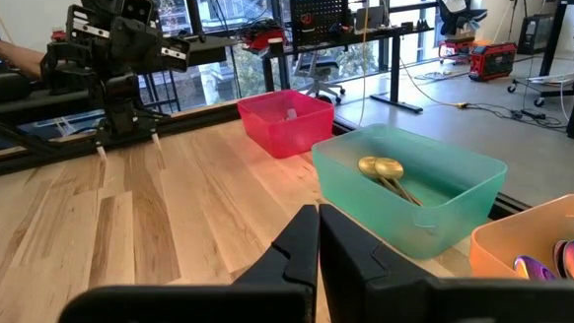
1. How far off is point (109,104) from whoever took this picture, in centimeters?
~63.6 cm.
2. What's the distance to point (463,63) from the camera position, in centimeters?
~429.0 cm.
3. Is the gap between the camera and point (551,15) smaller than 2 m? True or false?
False.
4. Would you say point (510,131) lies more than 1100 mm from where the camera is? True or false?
True.
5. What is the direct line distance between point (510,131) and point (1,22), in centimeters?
~400.1 cm.
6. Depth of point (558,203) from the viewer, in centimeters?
~26.0 cm.
